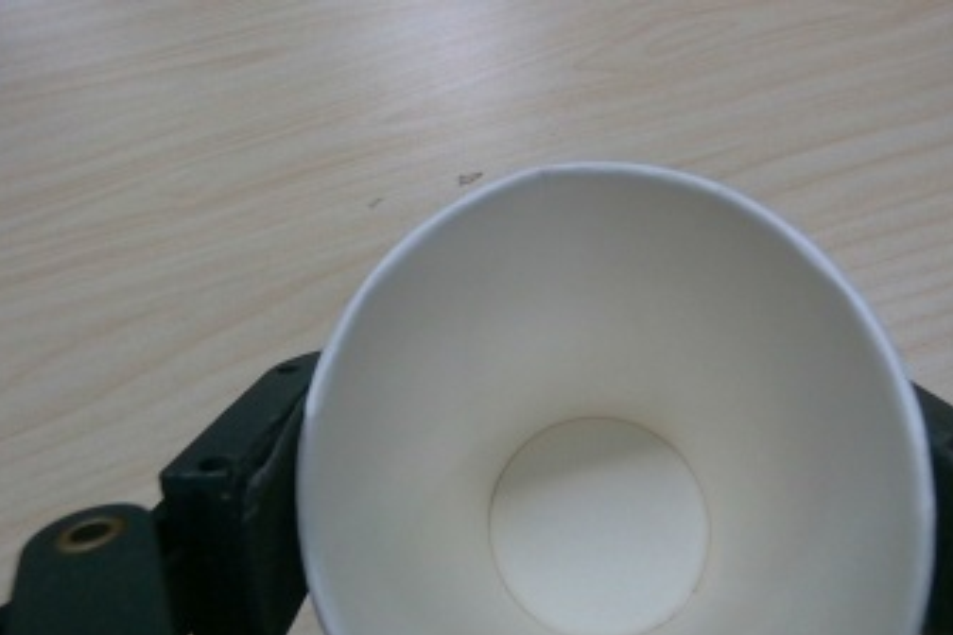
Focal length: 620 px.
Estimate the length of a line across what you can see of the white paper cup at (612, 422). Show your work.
True size ~ 7.1 cm
Endpoints: (307, 422), (920, 422)
Apparent size = 920 - 307 = 613 px
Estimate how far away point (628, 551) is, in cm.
14.0
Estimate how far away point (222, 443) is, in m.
0.070
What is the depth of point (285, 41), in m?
0.252
